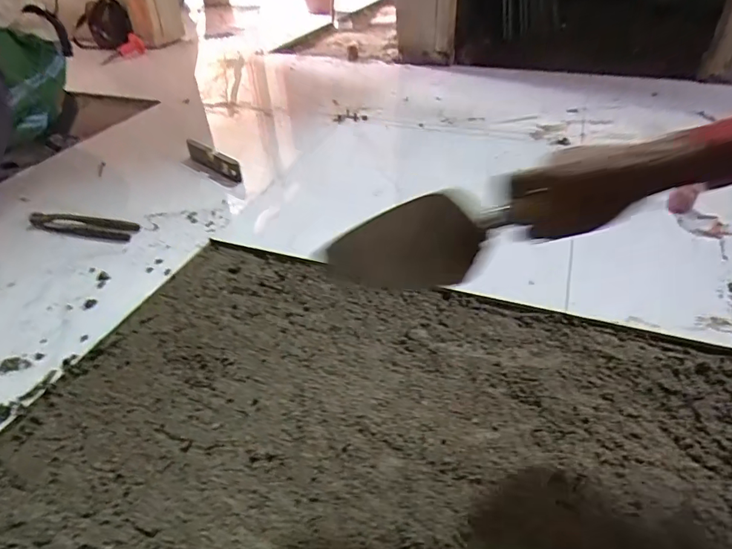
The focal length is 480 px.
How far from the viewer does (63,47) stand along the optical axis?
1.139 metres

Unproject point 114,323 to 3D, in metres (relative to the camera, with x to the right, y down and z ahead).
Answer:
(-0.368, 0.071, 0.698)

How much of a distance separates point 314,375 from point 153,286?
33.2cm

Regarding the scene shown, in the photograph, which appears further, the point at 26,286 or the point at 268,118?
the point at 268,118

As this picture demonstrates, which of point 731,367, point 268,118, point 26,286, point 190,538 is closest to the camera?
point 190,538

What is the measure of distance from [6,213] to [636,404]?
44.57 inches

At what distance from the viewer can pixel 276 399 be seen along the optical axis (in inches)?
23.00

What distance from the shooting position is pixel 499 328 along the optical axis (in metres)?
0.674

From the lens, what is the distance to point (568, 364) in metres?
0.613

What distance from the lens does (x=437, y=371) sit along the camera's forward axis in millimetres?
614

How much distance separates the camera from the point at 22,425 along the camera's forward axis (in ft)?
1.860

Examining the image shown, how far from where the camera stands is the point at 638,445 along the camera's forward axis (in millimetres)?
521

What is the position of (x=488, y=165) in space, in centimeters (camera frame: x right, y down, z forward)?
(34.7, -30.9, 135.4)

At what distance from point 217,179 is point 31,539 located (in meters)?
0.769

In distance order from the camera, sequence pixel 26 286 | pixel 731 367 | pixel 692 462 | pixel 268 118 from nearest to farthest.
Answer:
1. pixel 692 462
2. pixel 731 367
3. pixel 26 286
4. pixel 268 118

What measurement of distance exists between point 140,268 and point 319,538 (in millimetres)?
551

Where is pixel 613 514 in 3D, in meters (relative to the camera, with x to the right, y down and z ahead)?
(0.241, 0.234, 0.466)

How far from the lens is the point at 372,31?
2606mm

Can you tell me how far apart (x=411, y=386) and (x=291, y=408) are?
14.9cm

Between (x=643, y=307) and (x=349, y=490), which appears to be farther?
(x=643, y=307)

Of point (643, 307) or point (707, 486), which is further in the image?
point (643, 307)

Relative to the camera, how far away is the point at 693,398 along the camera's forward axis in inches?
22.29

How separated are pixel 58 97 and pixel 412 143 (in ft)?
2.994
